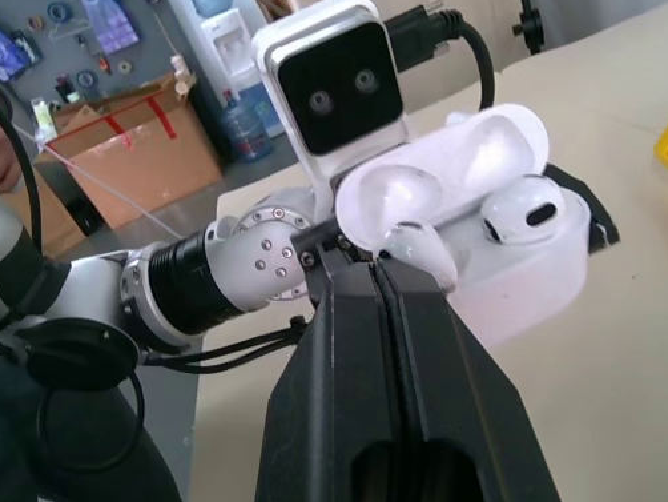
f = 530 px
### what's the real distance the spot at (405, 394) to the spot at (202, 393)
That's roughly 36.6 cm.

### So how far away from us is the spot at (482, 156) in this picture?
12.6 cm.

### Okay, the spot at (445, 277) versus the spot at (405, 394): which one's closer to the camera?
The spot at (405, 394) is closest.

